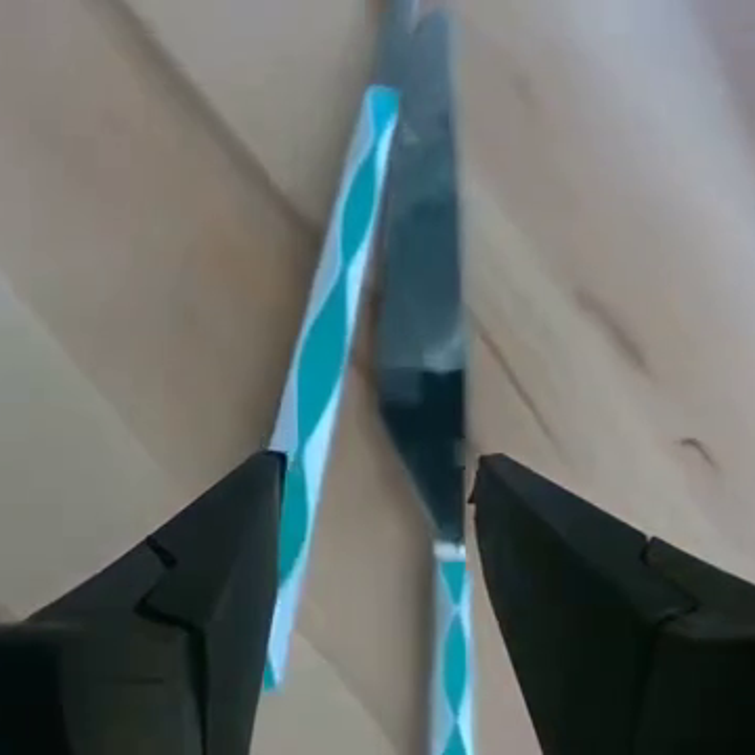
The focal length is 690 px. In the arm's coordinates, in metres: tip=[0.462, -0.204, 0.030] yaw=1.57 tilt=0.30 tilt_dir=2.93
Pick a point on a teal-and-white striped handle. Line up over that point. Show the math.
Teal-and-white striped handle: at (332, 315)
Where the gripper would land: (365, 450)
Error right in the picture ≈ -0.008 m
Error up in the picture ≈ 0.028 m
Picture right, in the arm's axes = (cos(yaw), sin(yaw)) = (cos(1.57), sin(1.57)) = (0.001, 1.000)
Picture up, in the arm's axes = (-sin(yaw), cos(yaw)) = (-1.000, 0.001)
Move = error right × picture right + error up × picture up = -0.008 × (0.001, 1.000) + 0.028 × (-1.000, 0.001) = (-0.028, -0.008) m
Target = tip + move = (0.462, -0.204) + (-0.028, -0.008) = (0.434, -0.212) m
Length of the move = √((-0.028)² + (-0.008)²) = 0.029 m
Already lined up (within 0.02 m)? 0.029 ≥ 0.02, so no
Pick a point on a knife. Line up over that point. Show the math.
Knife: at (420, 315)
Where the gripper would land: (365, 450)
Error right in the picture ≈ 0.011 m
Error up in the picture ≈ 0.028 m
Picture right, in the arm's axes = (cos(yaw), sin(yaw)) = (cos(1.57), sin(1.57)) = (0.001, 1.000)
Picture up, in the arm's axes = (-sin(yaw), cos(yaw)) = (-1.000, 0.001)
Move = error right × picture right + error up × picture up = 0.011 × (0.001, 1.000) + 0.028 × (-1.000, 0.001) = (-0.028, 0.011) m
Target = tip + move = (0.462, -0.204) + (-0.028, 0.011) = (0.434, -0.193) m
Length of the move = √((-0.028)² + 0.011²) = 0.030 m
Already lined up (within 0.02 m)? 0.030 ≥ 0.02, so no
